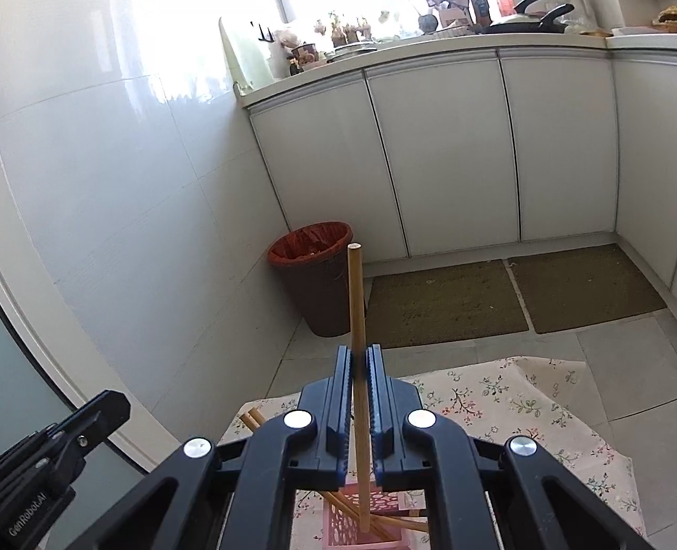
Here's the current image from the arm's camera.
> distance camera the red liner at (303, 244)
approximately 41.9 in
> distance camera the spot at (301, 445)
approximately 2.8 in
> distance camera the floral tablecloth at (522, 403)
approximately 14.0 in
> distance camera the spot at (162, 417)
approximately 20.8 in
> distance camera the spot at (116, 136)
approximately 19.1 in
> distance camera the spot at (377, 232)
approximately 43.0 in
